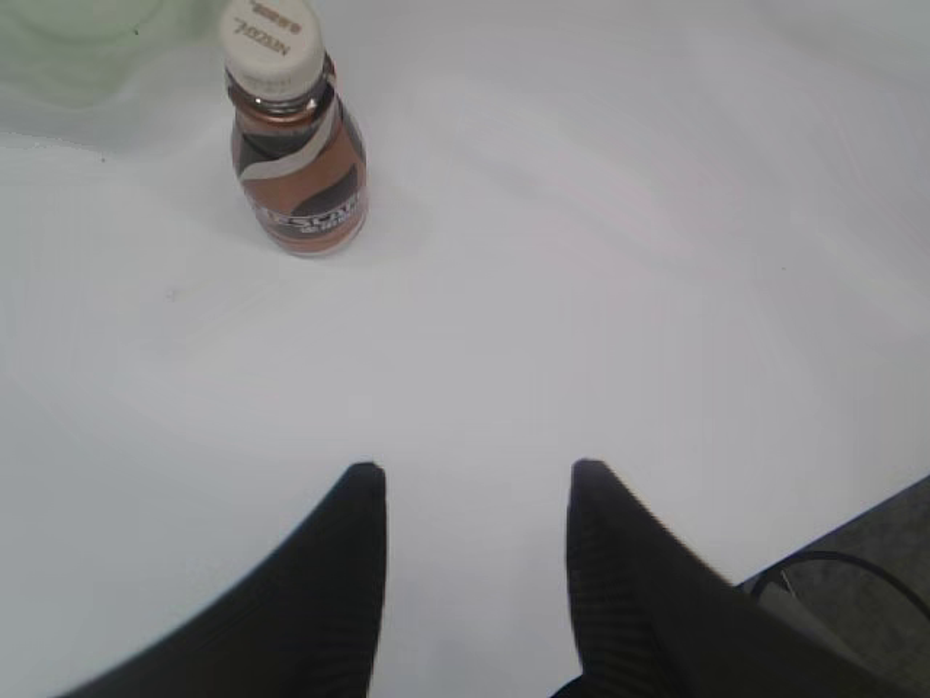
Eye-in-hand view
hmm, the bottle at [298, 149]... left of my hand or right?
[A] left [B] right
[A] left
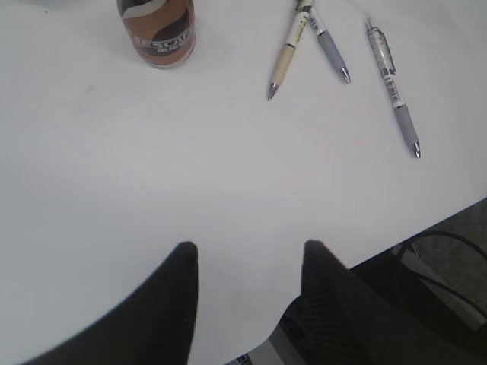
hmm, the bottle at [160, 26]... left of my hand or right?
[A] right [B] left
[B] left
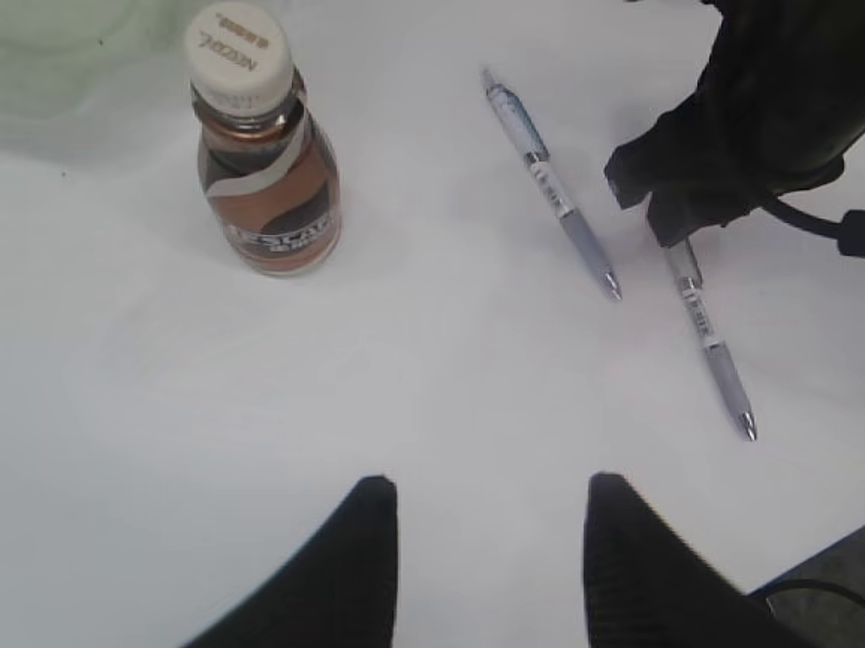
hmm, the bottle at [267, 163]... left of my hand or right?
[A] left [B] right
[A] left
